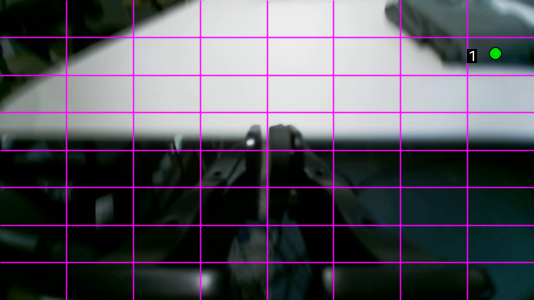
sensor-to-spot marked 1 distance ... 11 inches
